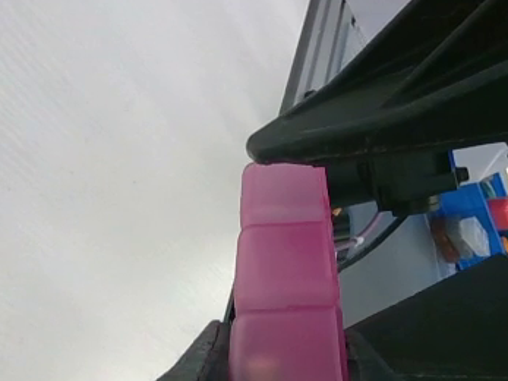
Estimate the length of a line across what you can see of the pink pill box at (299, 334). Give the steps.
Actual size: about 2.2 cm
Edge pixels: (232, 334), (343, 334)
Size in the image = 343 - 232 = 111 px
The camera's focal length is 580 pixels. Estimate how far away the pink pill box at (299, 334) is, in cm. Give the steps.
Depth = focal length * actual size / size in the image = 580 * 2.2 / 111 = 11.5 cm
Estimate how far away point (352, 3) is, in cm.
73.8
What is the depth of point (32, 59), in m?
0.30
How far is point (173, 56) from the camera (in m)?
0.41
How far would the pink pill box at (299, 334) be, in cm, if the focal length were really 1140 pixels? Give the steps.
Depth = focal length * actual size / size in the image = 1140 * 2.2 / 111 = 22.6 cm
